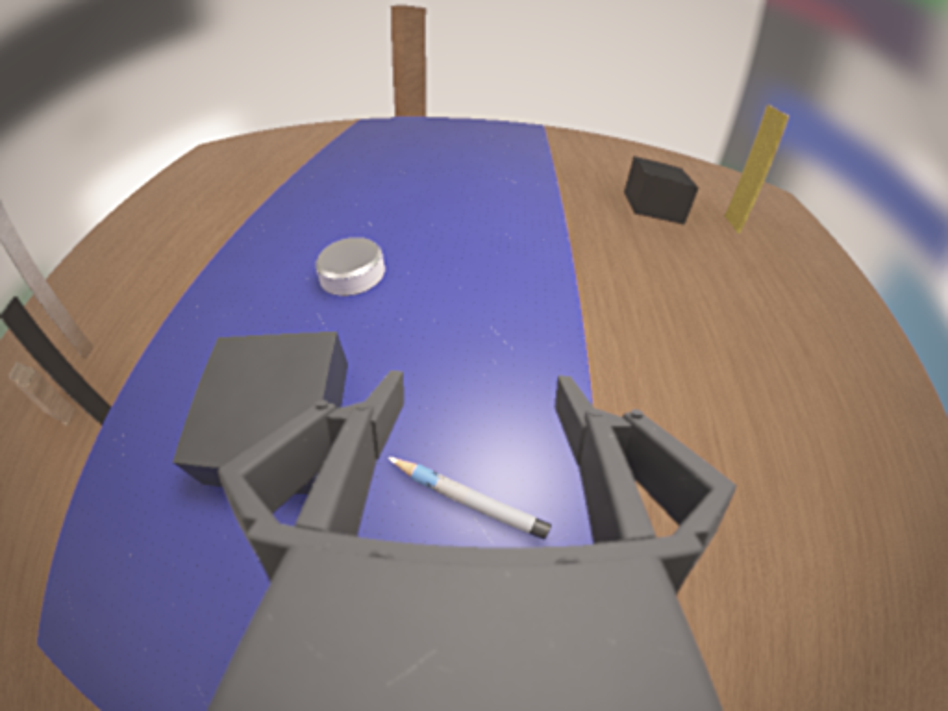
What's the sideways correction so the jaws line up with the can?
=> About 15.5 centimetres left, I think.
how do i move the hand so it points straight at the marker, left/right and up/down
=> Shift 0.4 centimetres left and 12.7 centimetres down.
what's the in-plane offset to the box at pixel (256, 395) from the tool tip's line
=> 19.1 centimetres left and 5.4 centimetres down to line up with the box.
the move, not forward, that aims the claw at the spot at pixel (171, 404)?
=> I'd say 34.8 centimetres left and 8.7 centimetres down.
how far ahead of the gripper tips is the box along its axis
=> 10.1 centimetres in the pointing direction.
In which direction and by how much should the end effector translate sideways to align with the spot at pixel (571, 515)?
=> Best guess: 7.5 centimetres right.
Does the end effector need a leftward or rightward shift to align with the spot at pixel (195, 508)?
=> I'd say left.
